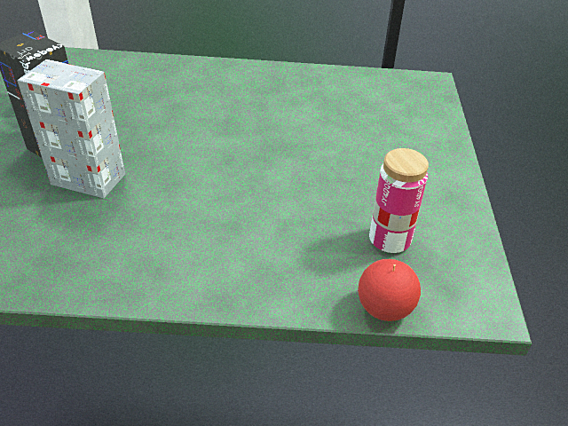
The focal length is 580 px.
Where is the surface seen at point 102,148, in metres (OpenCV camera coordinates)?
(-0.268, -0.095, 0.873)

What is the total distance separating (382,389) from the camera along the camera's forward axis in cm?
168.0

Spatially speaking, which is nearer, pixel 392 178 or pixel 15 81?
pixel 392 178

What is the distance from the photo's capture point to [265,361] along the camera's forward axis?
1.742 meters

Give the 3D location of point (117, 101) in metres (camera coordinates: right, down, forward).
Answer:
(-0.314, -0.211, 1.115)

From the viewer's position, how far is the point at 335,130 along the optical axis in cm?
106.7

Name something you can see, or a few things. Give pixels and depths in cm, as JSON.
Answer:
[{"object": "jar", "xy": [398, 200], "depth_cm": 76.4}, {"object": "box", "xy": [74, 126], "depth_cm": 82.9}]

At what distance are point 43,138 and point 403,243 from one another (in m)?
0.545

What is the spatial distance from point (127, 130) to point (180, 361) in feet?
2.977

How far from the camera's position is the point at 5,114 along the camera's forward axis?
107.4cm

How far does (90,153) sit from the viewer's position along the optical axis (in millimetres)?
854

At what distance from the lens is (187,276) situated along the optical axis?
2.620 feet

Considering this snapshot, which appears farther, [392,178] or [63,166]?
[63,166]

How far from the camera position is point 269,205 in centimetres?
90.9

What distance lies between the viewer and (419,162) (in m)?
0.755

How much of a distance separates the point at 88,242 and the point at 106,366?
0.998 metres

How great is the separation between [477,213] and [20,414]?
1.352 meters

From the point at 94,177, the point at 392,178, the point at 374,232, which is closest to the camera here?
the point at 392,178
